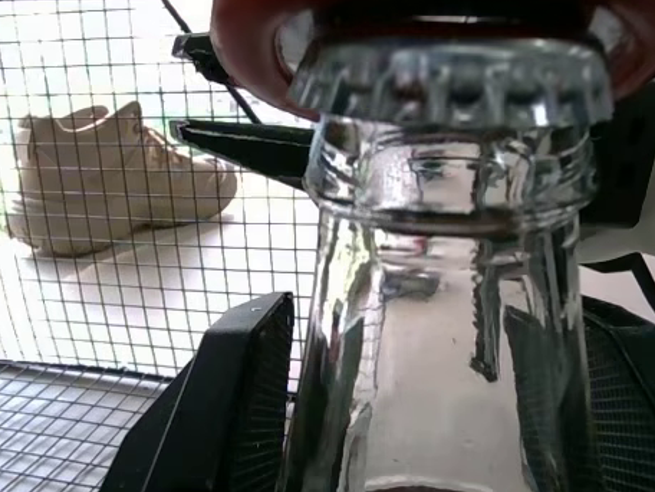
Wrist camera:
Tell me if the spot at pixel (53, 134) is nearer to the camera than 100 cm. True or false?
True.
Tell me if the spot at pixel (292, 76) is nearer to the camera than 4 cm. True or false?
False.
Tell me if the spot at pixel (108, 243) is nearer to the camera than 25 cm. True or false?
False.
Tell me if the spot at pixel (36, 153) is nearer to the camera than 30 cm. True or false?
False.
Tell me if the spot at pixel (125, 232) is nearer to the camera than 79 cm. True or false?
True.
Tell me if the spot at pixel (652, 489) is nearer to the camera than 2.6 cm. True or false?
False.
